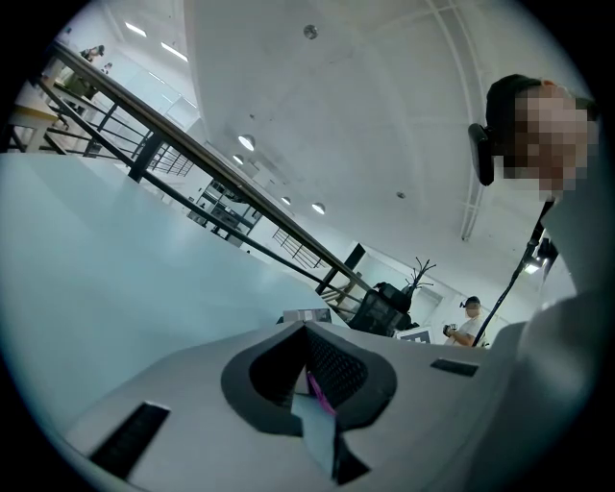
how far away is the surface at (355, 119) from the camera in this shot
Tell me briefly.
2.23 m or so.
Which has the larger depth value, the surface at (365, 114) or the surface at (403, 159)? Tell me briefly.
I think the surface at (403, 159).
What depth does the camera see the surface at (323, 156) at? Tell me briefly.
Approximately 3.56 m.
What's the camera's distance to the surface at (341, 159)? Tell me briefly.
Estimated at 3.33 m.
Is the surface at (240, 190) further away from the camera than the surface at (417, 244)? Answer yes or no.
no
